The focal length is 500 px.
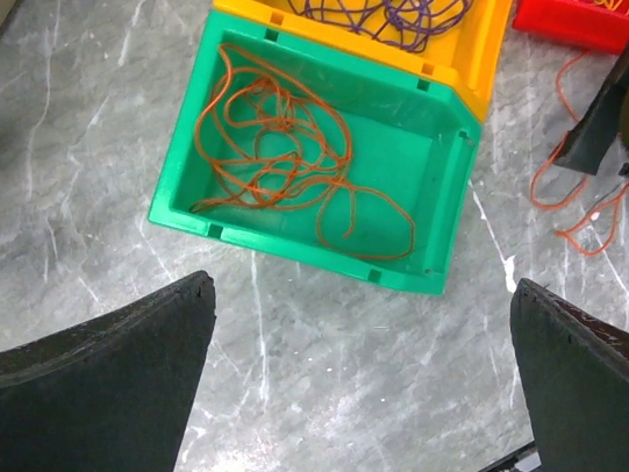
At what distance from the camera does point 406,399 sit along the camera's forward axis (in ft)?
1.171

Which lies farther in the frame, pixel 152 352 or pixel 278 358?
pixel 278 358

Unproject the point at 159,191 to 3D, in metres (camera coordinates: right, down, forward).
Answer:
(-0.079, -0.023, 0.272)

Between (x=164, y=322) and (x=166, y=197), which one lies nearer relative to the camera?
(x=164, y=322)

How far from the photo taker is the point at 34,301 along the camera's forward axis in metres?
0.349

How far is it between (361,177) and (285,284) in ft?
0.301

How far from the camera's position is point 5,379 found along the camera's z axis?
0.079 meters

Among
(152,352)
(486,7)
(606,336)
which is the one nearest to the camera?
(606,336)

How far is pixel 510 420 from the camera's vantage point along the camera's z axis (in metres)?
0.360

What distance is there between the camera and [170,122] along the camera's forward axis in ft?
1.161

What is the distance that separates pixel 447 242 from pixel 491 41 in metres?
0.140

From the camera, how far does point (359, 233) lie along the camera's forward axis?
355 millimetres

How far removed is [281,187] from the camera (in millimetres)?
347

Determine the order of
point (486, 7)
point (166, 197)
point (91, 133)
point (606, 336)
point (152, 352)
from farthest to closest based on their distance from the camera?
point (91, 133)
point (486, 7)
point (166, 197)
point (152, 352)
point (606, 336)

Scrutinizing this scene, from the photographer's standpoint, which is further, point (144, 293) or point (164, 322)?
point (144, 293)

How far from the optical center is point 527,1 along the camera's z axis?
1.055ft

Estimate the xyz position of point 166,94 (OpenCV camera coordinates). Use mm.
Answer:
(-98, -96, 354)

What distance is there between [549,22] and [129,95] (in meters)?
0.294

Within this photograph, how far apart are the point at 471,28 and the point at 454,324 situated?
21.2 cm

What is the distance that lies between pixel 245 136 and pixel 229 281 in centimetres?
9.9

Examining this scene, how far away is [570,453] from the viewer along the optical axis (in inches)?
3.76

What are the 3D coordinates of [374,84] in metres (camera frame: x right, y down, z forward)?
(0.036, -0.088, 0.287)
